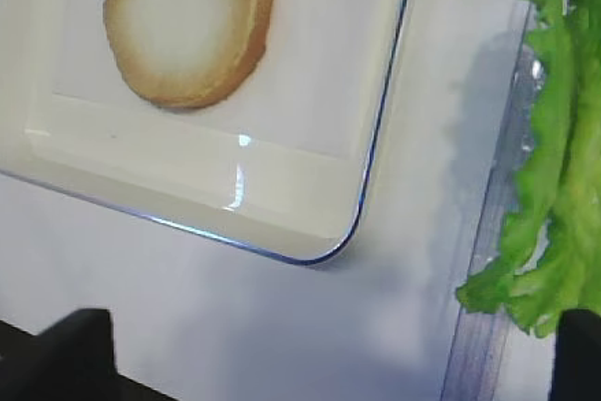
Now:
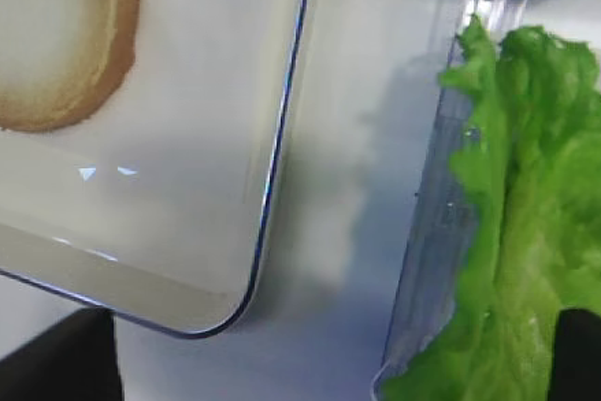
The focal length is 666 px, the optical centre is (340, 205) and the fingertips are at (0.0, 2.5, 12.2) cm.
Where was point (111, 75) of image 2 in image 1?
[248, 61]
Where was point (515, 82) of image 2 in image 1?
[579, 24]
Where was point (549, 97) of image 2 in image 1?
out of view
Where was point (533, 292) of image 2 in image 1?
[594, 173]
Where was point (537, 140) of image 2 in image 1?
[595, 55]
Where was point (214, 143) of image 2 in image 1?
[328, 110]
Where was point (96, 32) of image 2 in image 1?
[238, 25]
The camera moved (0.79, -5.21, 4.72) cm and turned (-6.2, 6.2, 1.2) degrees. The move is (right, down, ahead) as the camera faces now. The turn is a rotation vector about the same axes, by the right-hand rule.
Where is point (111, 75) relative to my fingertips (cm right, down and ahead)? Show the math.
In image 1: (248, 61)
Lens distortion: small
Corrected for the turn = (248, 61) rotated by (6.2, -6.2, -1.2) degrees = (165, -18)
Parallax in y = -18 - 75 = -93 px
Pixels from centre = -18 - 205 = -223 px
Depth = (focal length * move down - pixels from centre * move ahead) / parallax = (666 * (-5.21) - (-223) * 4.72) / (-93) = (-3469.86 - (-1052.56)) / (-93) = -2417.3 / (-93) = 26.0 cm
Right of the camera = (x - centre x) * depth / focal length = (111 - 340) * 26.0 / 666 = -8.9 cm
Down from the camera = (y - centre y) * depth / focal length = (75 - 205) * 26.0 / 666 = -5.1 cm
From the fingertips = (right, down, depth) - fingertips = (-8.9, -5.1, 26.0) - (0.0, 2.5, 12.2) = (-8.9, -7.6, 13.8) cm
Between the fingers? no
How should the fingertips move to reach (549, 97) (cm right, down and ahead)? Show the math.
In image 1: out of view, so can't triangulate
Depth: about 14.1 cm
Right of the camera = (x - centre x) * depth / focal length = (549 - 340) * 14.1 / 666 = 4.4 cm
Down from the camera = (y - centre y) * depth / focal length = (97 - 205) * 14.1 / 666 = -2.3 cm
From the fingertips = (right, down, depth) - fingertips = (4.4, -2.3, 14.1) - (0.0, 2.5, 12.2) = (4.4, -4.8, 1.9) cm
Between the fingers? no
